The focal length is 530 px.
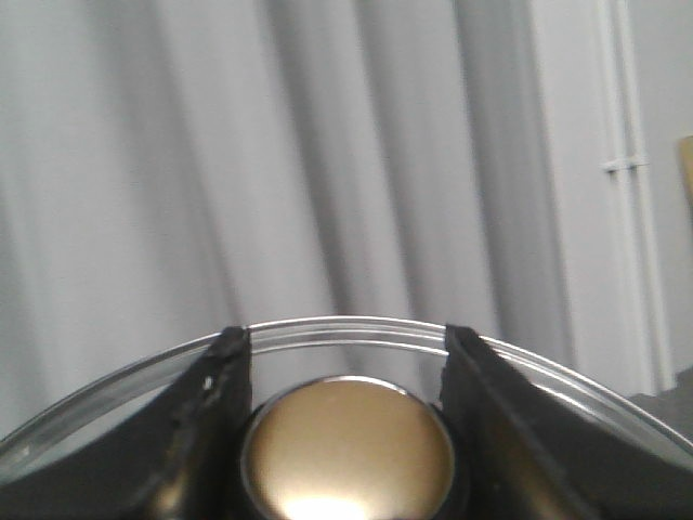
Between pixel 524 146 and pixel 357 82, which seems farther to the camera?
pixel 524 146

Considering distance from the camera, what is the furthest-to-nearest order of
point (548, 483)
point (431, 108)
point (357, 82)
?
point (431, 108) > point (357, 82) > point (548, 483)

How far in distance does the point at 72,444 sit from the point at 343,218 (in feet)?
1.49

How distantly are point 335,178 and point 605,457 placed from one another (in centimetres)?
56.2

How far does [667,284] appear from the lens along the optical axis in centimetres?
86.5

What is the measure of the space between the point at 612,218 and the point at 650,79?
0.707ft

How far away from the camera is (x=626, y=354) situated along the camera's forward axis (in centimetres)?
84.0

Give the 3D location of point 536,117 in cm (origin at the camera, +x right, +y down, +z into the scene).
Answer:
(27.4, -17.4, 77.5)

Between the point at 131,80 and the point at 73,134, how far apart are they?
7.4 centimetres

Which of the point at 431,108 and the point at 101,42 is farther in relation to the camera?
the point at 431,108

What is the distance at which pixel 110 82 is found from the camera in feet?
1.60

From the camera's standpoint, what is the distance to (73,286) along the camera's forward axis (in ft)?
1.60

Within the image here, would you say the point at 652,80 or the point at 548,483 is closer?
the point at 548,483

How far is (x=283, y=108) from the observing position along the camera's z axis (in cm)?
56.2

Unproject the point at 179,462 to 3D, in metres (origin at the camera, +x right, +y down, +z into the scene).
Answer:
(-0.022, 0.029, 0.070)

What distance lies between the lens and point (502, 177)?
0.76m

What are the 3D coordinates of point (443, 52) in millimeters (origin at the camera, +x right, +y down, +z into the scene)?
(120, -231, 666)

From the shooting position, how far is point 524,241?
0.77m

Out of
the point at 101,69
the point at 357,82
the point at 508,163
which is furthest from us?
the point at 508,163

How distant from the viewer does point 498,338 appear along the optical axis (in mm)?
740

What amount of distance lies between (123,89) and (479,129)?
470 millimetres

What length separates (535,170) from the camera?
0.78m

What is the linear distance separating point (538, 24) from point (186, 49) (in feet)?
1.64
